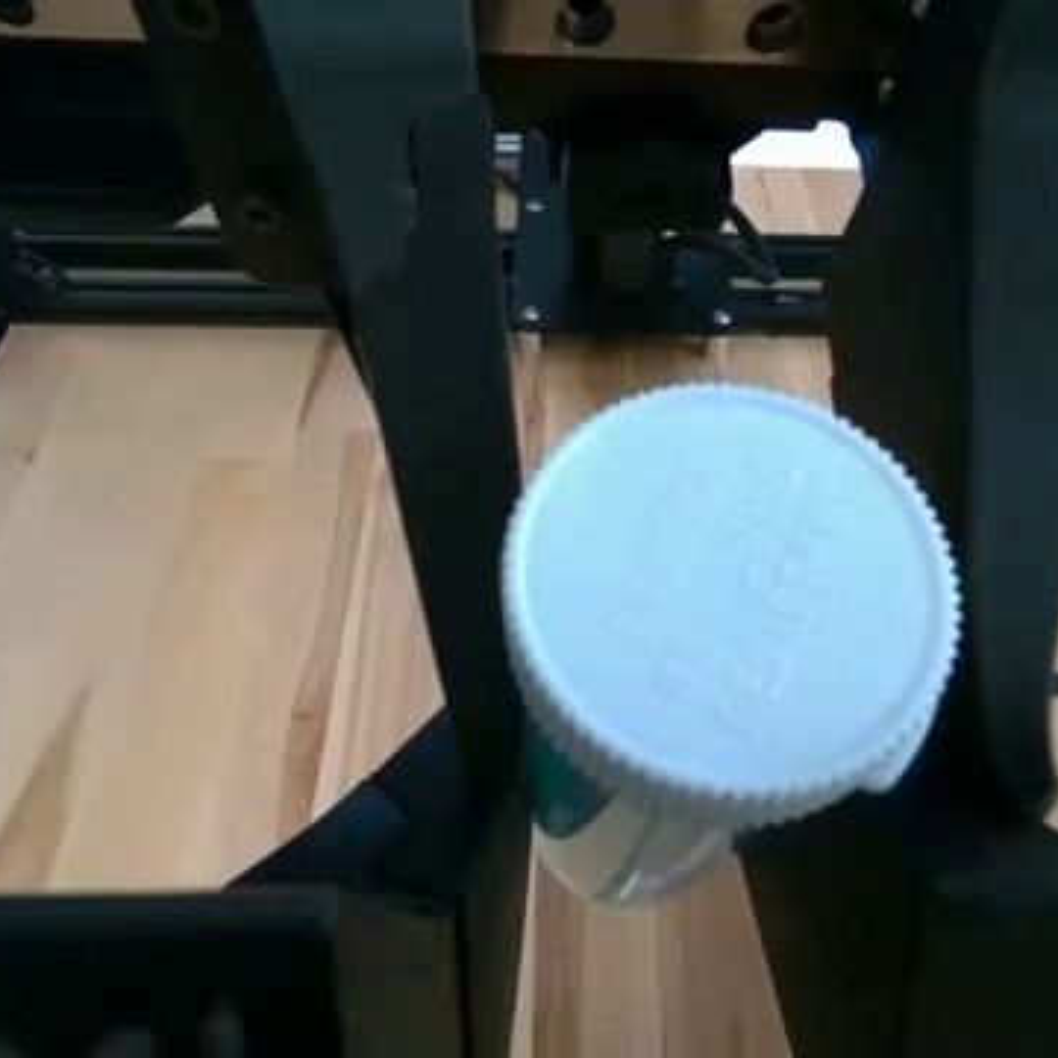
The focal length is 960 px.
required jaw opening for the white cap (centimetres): 3
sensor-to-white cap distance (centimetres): 6
